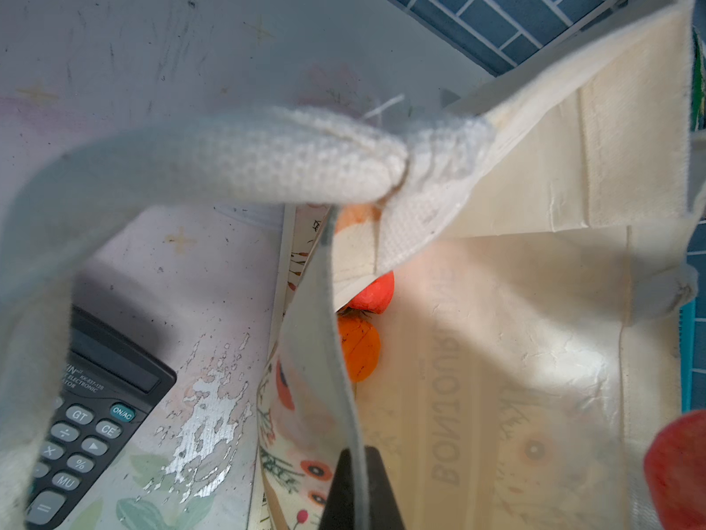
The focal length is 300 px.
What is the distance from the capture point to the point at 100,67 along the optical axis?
0.262 meters

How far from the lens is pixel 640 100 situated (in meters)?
0.117

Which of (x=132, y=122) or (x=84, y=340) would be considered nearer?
(x=84, y=340)

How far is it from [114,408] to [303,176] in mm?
273

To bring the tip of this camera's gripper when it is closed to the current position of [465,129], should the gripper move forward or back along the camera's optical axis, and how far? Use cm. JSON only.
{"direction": "back", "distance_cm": 2.6}

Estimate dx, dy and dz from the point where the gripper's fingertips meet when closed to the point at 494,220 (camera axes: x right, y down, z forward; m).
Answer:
(0.095, -0.084, 0.110)

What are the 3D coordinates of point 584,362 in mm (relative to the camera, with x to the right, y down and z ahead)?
(165, 65, 204)

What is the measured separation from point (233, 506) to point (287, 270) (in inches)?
8.89

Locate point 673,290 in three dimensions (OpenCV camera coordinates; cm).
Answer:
(18.7, 1.4, 16.7)

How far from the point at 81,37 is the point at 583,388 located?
1.523 ft

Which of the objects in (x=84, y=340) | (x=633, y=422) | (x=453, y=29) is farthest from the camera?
(x=453, y=29)

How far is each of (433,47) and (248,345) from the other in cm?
44.9

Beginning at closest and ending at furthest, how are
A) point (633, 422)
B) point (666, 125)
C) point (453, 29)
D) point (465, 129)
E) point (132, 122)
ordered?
point (465, 129), point (666, 125), point (633, 422), point (132, 122), point (453, 29)

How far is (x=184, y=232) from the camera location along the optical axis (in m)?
0.282

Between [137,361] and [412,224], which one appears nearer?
[412,224]

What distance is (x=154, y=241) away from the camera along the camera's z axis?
0.889ft

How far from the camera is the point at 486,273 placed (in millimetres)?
250

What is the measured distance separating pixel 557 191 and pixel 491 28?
441 millimetres

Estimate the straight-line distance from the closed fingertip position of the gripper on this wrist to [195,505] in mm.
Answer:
282

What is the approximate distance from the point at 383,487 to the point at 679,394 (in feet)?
0.744

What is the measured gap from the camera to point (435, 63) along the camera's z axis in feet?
1.433

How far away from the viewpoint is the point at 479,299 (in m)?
0.252

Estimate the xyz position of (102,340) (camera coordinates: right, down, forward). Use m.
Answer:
(-0.182, 0.052, 0.218)

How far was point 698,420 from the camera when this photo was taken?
14.0 cm

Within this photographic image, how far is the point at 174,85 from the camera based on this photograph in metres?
0.286

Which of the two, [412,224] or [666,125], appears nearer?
[412,224]

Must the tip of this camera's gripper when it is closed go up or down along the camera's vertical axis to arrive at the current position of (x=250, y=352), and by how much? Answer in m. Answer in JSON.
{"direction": "down", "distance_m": 0.028}
